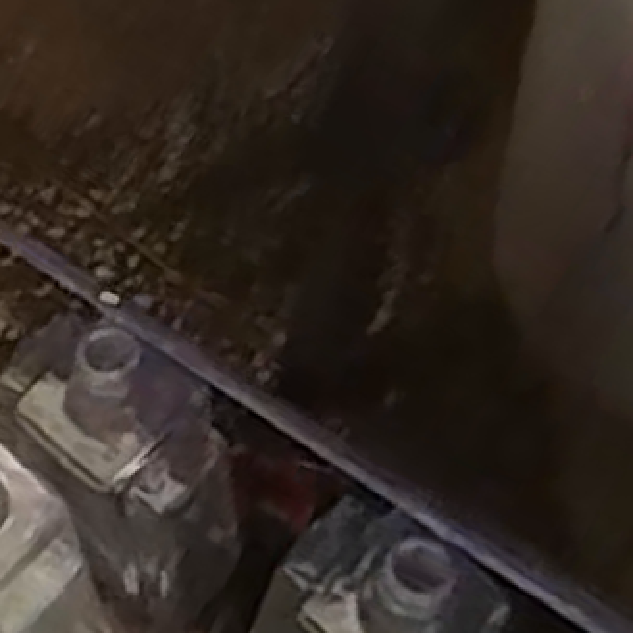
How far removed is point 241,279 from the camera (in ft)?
2.994

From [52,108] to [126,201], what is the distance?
0.090 metres

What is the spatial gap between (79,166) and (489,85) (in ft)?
1.117

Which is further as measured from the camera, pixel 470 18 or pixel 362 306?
pixel 470 18

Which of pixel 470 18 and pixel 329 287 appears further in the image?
pixel 470 18

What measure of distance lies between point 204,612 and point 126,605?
0.126ft

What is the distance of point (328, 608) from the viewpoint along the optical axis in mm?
525

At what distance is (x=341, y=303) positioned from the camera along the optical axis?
897 millimetres

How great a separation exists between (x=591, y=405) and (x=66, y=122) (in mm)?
399

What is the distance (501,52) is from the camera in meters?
1.055

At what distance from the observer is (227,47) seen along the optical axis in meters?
1.163

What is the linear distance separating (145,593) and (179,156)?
374 millimetres

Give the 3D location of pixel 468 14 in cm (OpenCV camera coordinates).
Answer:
(11.7, -23.2, 105.2)

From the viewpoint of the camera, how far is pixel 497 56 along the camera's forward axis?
1.061 meters

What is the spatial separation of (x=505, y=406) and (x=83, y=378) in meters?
0.427

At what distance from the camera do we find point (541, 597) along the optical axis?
0.464 meters

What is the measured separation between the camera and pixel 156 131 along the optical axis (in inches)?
36.71

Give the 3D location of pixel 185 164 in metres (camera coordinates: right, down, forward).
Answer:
(-0.089, -0.104, 0.930)

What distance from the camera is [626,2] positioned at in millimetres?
566

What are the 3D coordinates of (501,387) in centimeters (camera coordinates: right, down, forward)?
(11.5, 4.4, 88.2)
